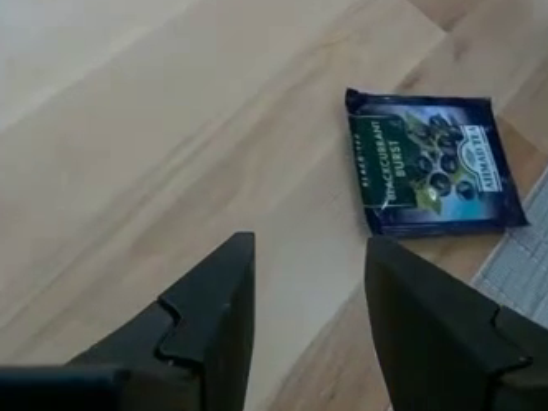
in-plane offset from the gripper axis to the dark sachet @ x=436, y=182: 5.8 cm right, then 2.6 cm down
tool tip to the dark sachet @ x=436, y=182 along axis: 11.3 cm
